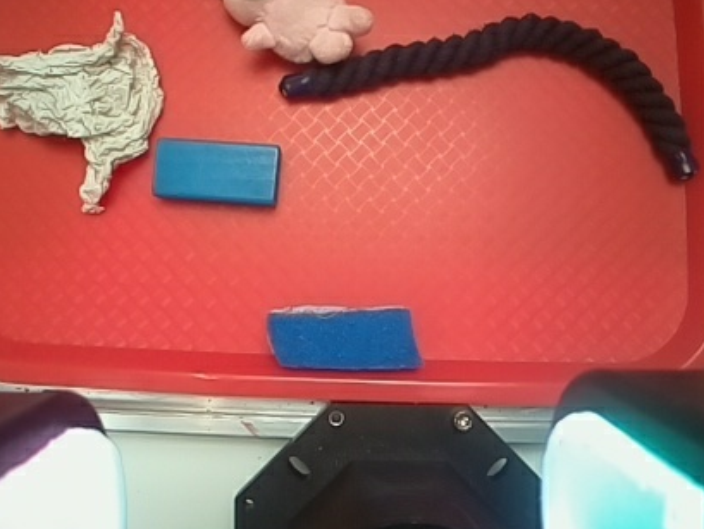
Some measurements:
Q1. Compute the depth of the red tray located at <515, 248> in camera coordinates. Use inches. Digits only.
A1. 11.8

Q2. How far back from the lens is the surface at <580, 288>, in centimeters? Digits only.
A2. 30.0

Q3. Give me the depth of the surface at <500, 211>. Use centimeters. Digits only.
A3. 29.9

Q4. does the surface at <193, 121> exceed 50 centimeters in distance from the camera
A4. no

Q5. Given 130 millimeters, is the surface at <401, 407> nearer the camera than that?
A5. no

